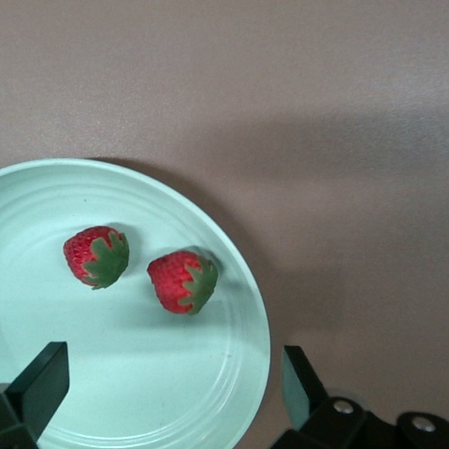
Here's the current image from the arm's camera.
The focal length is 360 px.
Which lateral direction increases the gripper's distance from the pale mint-green plate at column 163, row 379?
right
In camera terms, the target is the pale mint-green plate at column 163, row 379: what left/right, up/down and forward/back move should the red strawberry at column 183, row 276 make to get there? Measure in cm. Use signs: + is right and up and forward.
(-1.4, -6.7, 4.0)
